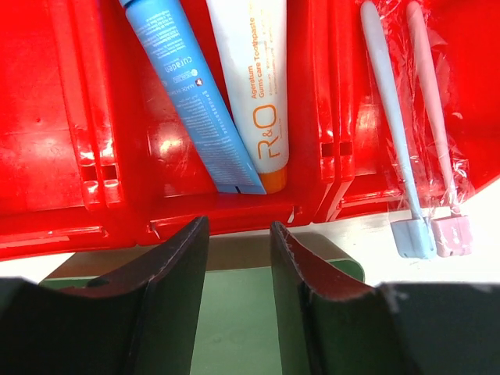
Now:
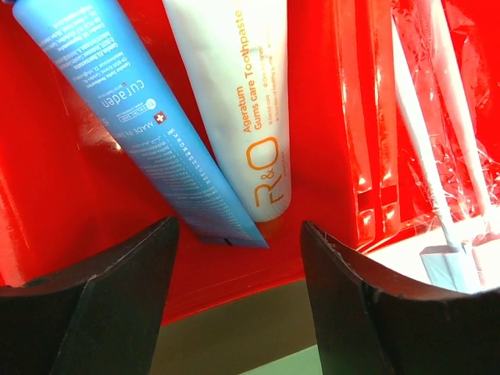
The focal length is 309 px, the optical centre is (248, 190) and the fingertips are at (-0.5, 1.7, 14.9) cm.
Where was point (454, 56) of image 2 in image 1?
[431, 70]
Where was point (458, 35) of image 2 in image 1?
[435, 53]
